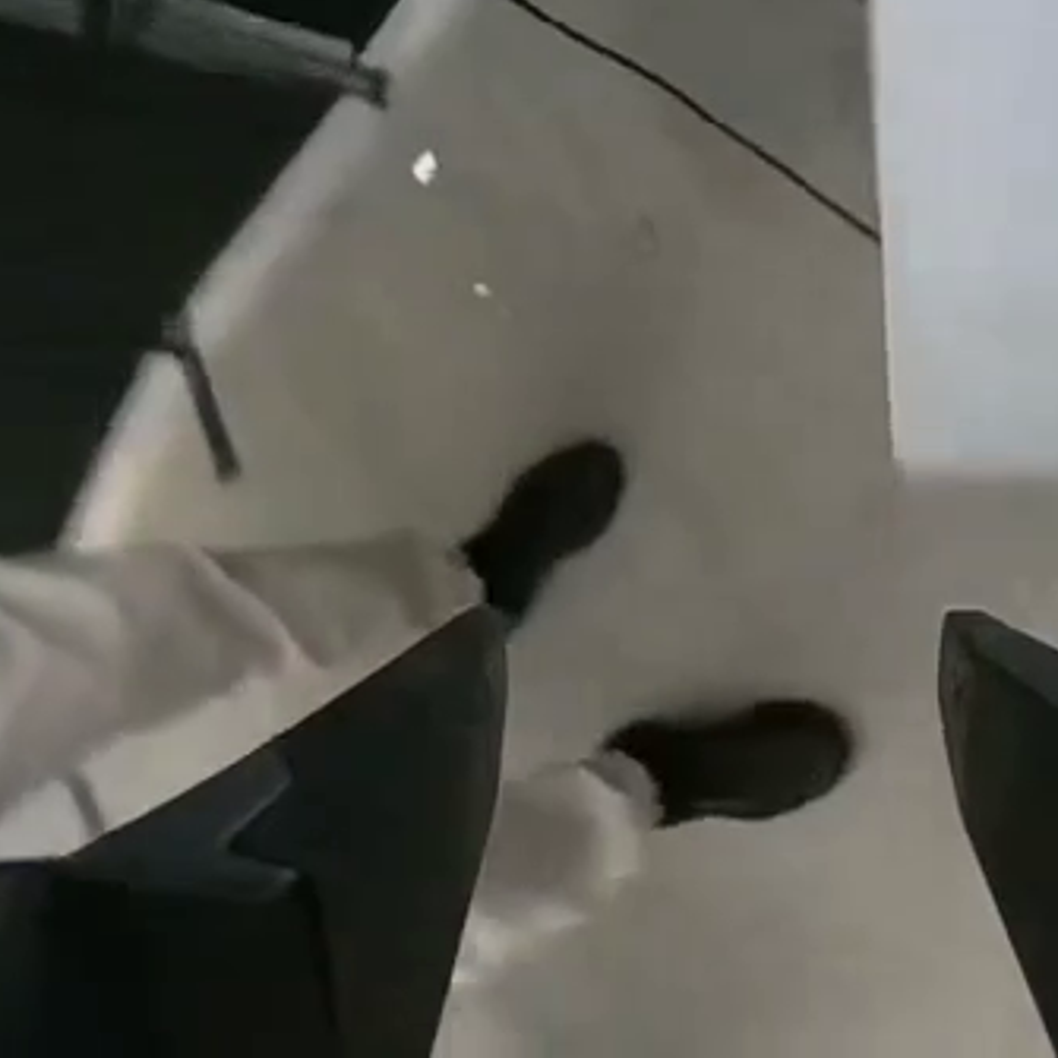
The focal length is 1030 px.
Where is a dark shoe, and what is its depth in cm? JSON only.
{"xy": [740, 769], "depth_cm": 104.8}
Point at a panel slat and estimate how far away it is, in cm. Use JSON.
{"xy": [1027, 11], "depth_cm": 14.2}
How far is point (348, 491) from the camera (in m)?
1.393
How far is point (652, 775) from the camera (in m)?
1.089
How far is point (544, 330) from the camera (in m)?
1.199
